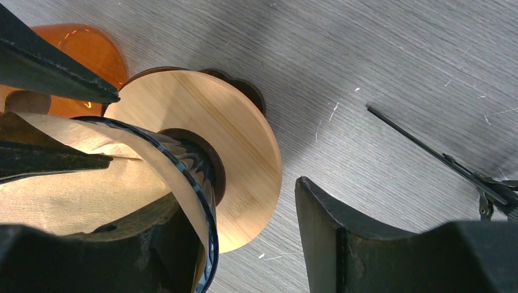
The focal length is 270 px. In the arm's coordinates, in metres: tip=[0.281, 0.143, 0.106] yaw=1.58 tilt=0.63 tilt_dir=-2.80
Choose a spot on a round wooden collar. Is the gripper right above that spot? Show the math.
Round wooden collar: pixel (178, 99)
Spot straight below the gripper: (251, 179)
Offset right in the image ≈ -0.041 m
Offset up in the image ≈ 0.045 m
Image right, in the arm's axes = (cos(yaw), sin(yaw)) = (cos(1.58), sin(1.58)) = (-0.009, 1.000)
Image up, in the arm's axes = (-sin(yaw), cos(yaw)) = (-1.000, -0.009)
Move = offset right · image right + offset up · image up = -0.041 · (-0.009, 1.000) + 0.045 · (-1.000, -0.009) = (-0.045, -0.041) m
Goal = tip + move = (0.281, 0.143) + (-0.045, -0.041) = (0.236, 0.102) m
Distance to move = √((-0.045)² + (-0.041)²) = 0.061 m
Lined up (within 0.02 m)? 0.061 ≥ 0.02, so no
